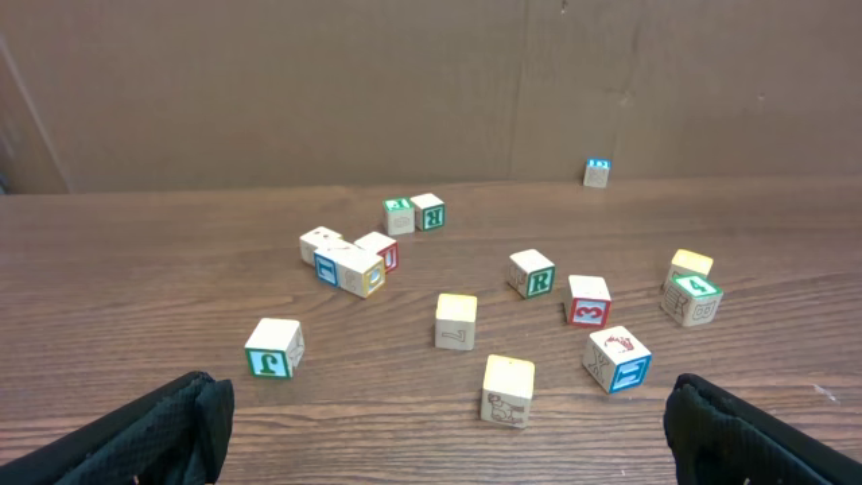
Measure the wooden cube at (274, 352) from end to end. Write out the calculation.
Physical span ≈ 4.1 cm
Opposite edges: (274, 319), (274, 377)
Span in pixels = 377 − 319 = 58 px
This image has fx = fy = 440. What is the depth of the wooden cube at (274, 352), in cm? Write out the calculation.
Depth = focal length × physical span ÷ span in pixels = 440 × 4.1 ÷ 58 = 31.1 cm
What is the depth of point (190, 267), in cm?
43.7
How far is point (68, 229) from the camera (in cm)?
50.8
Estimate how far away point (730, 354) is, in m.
0.33
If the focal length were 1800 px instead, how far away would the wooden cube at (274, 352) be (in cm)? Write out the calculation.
Depth = focal length × physical span ÷ span in pixels = 1800 × 4.1 ÷ 58 = 127.2 cm
